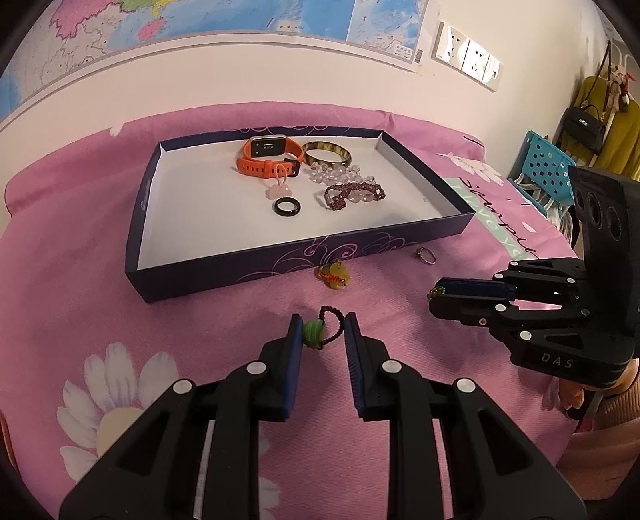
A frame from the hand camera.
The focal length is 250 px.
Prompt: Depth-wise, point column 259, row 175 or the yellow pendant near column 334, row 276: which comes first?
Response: It's the yellow pendant near column 334, row 276.

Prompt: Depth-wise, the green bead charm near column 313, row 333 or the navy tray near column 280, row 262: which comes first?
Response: It's the green bead charm.

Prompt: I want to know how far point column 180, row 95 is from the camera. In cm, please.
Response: Approximately 23.8 cm.

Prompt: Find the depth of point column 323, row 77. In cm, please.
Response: Estimated at 30.0 cm.

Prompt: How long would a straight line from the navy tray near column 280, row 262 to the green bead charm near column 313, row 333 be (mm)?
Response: Straight line: 53 mm.

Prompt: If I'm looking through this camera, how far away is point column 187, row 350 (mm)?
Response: Roughly 116 mm.

